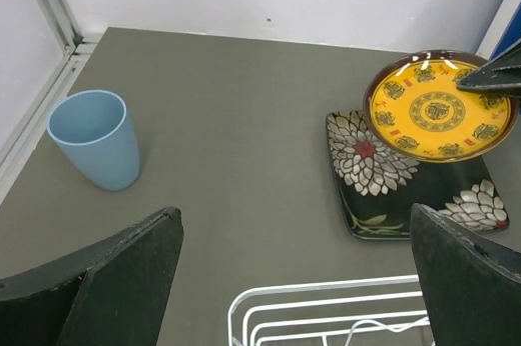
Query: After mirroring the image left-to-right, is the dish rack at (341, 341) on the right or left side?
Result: left
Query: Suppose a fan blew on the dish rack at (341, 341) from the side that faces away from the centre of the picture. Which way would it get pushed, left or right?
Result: left
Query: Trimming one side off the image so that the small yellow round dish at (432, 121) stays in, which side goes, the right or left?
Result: left
